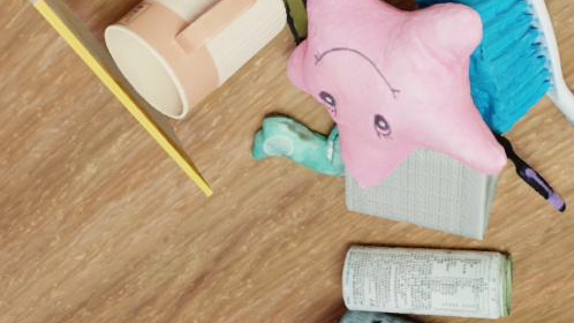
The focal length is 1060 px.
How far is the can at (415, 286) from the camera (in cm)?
93.8
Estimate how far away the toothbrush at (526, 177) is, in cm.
81.6
